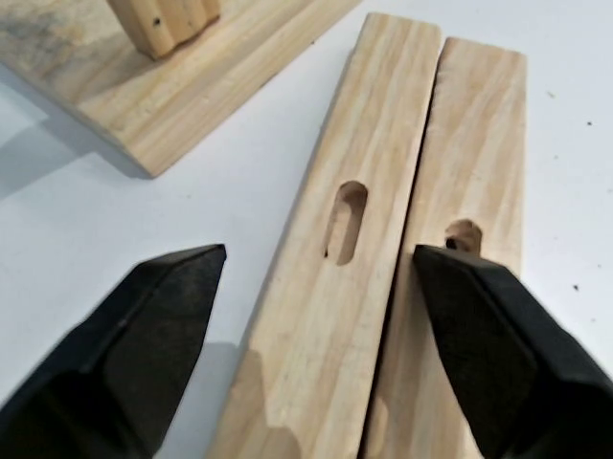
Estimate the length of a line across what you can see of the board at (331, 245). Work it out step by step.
Physical span ~ 3.7 cm
Edges: (287, 230), (394, 267)
Span in the image = sqrt((394 - 287)**2 + (267 - 230)**2) = 113 px
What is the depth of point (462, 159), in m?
0.108
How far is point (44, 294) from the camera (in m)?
0.118
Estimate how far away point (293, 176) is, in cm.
13.4
